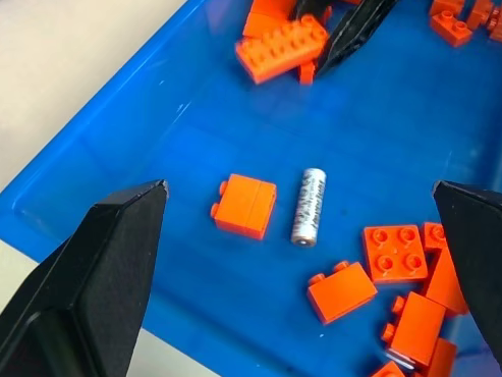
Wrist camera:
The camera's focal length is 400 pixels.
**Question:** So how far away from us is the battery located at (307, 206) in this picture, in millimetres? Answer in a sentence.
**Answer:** Along the camera's viewing axis, the battery located at (307, 206) is 223 millimetres out.

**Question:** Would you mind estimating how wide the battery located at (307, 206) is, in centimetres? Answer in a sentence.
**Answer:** The real-world width of the battery located at (307, 206) is close to 1.4 centimetres.

